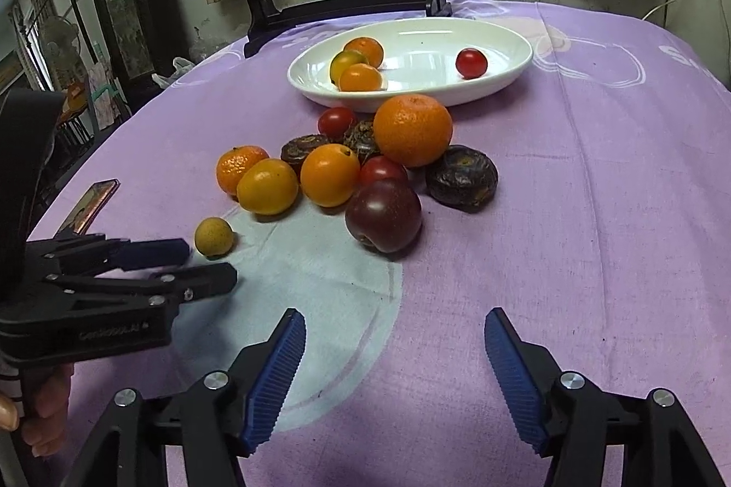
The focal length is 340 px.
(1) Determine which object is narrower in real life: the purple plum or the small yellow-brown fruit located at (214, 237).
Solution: the small yellow-brown fruit
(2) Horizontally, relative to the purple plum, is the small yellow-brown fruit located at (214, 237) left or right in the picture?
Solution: left
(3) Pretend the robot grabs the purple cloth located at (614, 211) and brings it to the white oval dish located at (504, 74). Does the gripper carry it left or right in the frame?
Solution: left
